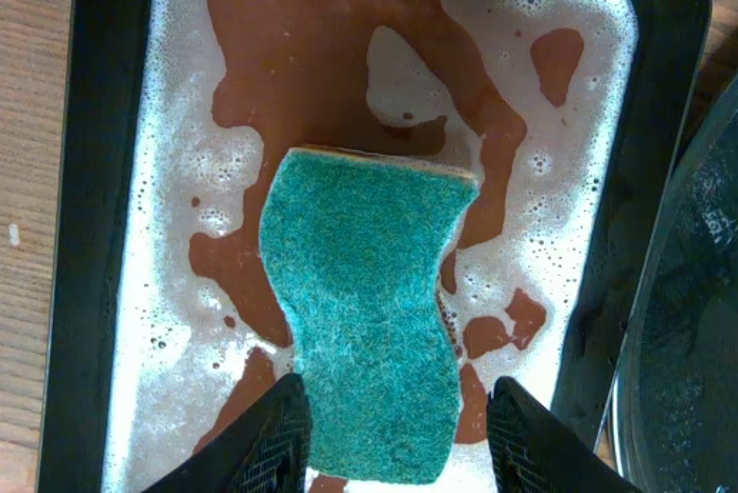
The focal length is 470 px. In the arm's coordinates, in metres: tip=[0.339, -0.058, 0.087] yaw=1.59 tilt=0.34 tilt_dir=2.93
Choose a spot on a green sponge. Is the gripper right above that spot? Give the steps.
Green sponge: at (364, 307)
Going straight down, the gripper lands at: (382, 310)
Gap right in the picture ≈ -0.006 m
Gap up in the picture ≈ 0.001 m
Picture right, in the arm's axes = (cos(yaw), sin(yaw)) = (cos(1.59), sin(1.59)) = (-0.019, 1.000)
Picture up, in the arm's axes = (-sin(yaw), cos(yaw)) = (-1.000, -0.019)
Move = gap right × picture right + gap up × picture up = -0.006 × (-0.019, 1.000) + 0.001 × (-1.000, -0.019) = (-0.001, -0.006) m
Goal = tip + move = (0.339, -0.058) + (-0.001, -0.006) = (0.338, -0.064) m
Distance to move = √((-0.001)² + (-0.006)²) = 0.006 m
Lined up (within 0.02 m)? 0.006 < 0.02, so yes
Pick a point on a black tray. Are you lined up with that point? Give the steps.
Black tray: at (90, 193)
Going straight down, the gripper lands at: (382, 310)
Gap right in the picture ≈ -0.104 m
Gap up in the picture ≈ 0.039 m
Picture right, in the arm's axes = (cos(yaw), sin(yaw)) = (cos(1.59), sin(1.59)) = (-0.019, 1.000)
Picture up, in the arm's axes = (-sin(yaw), cos(yaw)) = (-1.000, -0.019)
Move = gap right × picture right + gap up × picture up = -0.104 × (-0.019, 1.000) + 0.039 × (-1.000, -0.019) = (-0.037, -0.105) m
Goal = tip + move = (0.339, -0.058) + (-0.037, -0.105) = (0.302, -0.163) m
Distance to move = √((-0.037)² + (-0.105)²) = 0.111 m
Lined up (within 0.02 m)? 0.111 ≥ 0.02, so no
